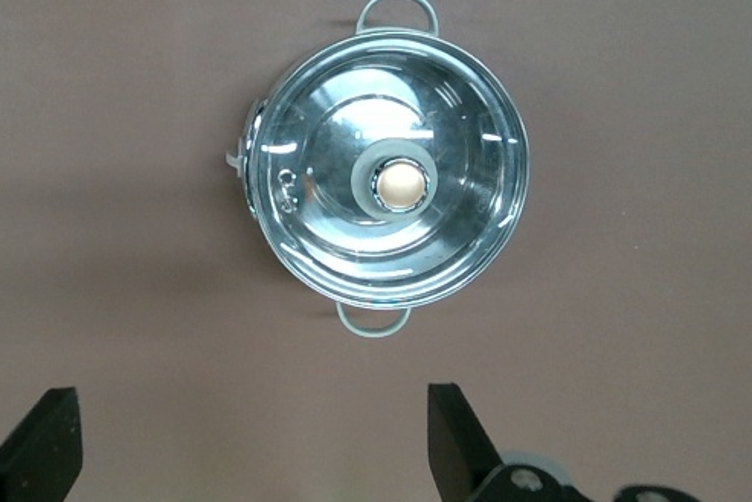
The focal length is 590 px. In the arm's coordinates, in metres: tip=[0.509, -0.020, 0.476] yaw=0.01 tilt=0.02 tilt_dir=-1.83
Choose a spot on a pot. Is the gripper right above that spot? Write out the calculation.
Pot: at (379, 162)
Where the gripper would land: (280, 188)
Error right in the image ≈ 0.080 m
Error up in the image ≈ 0.032 m
Image right, in the arm's axes = (cos(yaw), sin(yaw)) = (cos(0.01), sin(0.01)) = (1.000, 0.010)
Image up, in the arm's axes = (-sin(yaw), cos(yaw)) = (-0.010, 1.000)
Move = error right × image right + error up × image up = 0.080 × (1.000, 0.010) + 0.032 × (-0.010, 1.000) = (0.080, 0.033) m
Target = tip + move = (0.509, -0.020) + (0.080, 0.033) = (0.589, 0.013) m
Length of the move = √(0.080² + 0.033²) = 0.087 m
Lined up (within 0.02 m)? 0.087 ≥ 0.02, so no
